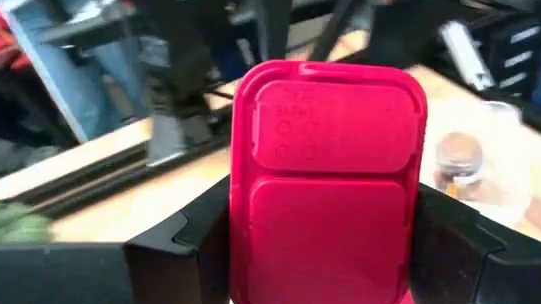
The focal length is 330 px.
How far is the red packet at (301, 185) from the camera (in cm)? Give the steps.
Actual size ≈ 4.6 cm
Edge pixels: (230, 183), (417, 189)
Apparent size = √((417 − 230)² + (189 − 183)²) = 187 px
Depth = focal length × actual size / apparent size = 330 × 4.6 / 187 = 8.1 cm
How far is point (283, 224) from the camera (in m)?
0.08
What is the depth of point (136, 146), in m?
0.51
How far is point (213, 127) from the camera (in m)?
0.46
